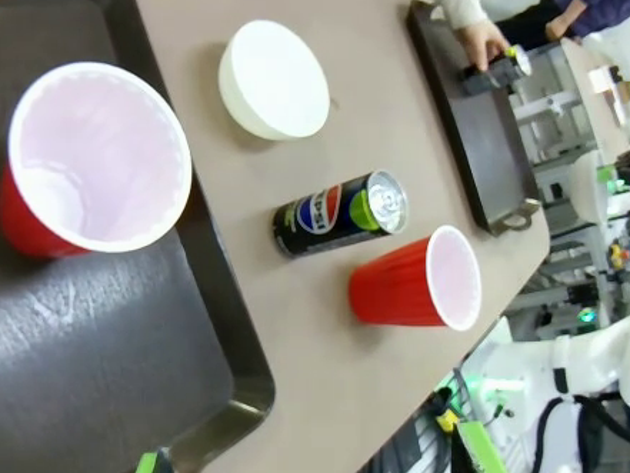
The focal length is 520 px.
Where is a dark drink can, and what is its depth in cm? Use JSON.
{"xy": [339, 210], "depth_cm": 41.0}
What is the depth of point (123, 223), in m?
0.303
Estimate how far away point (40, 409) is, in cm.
30.6
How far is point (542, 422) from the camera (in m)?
0.929
